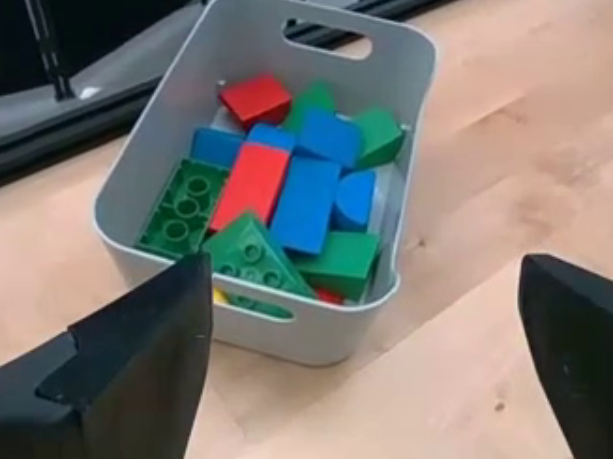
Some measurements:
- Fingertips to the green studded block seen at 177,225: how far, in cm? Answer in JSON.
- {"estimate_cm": 24.1}
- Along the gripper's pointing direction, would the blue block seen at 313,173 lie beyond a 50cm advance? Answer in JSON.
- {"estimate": false}
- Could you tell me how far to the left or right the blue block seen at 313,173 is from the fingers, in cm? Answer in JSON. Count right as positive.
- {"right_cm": -0.8}
